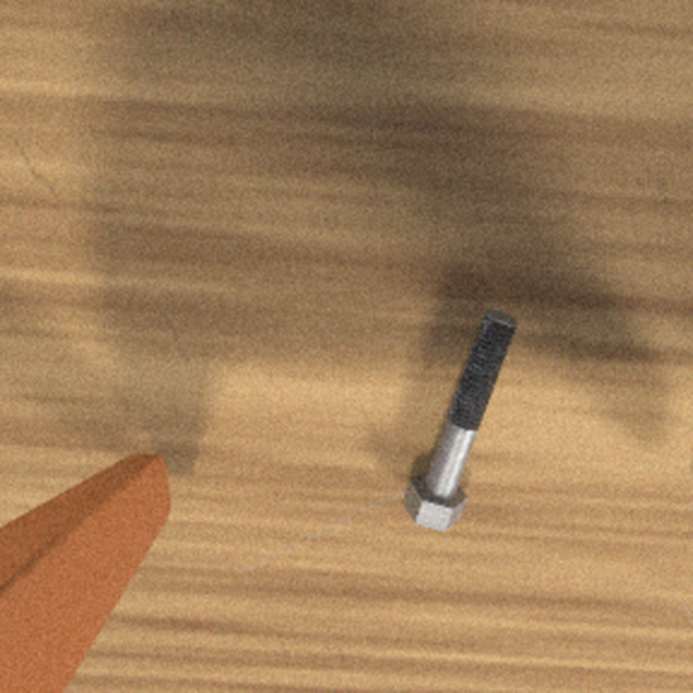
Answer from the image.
How far is the bolt at column 439, row 487 away from the surface at column 472, row 232? (in metres) Digits only. -> 0.044
How far away from the viewer does the surface at column 472, row 232 sit? (in metres) Digits only. -> 0.103
Which is more close to camera, the surface at column 330, row 63 or the surface at column 648, row 561? -> surface at column 330, row 63
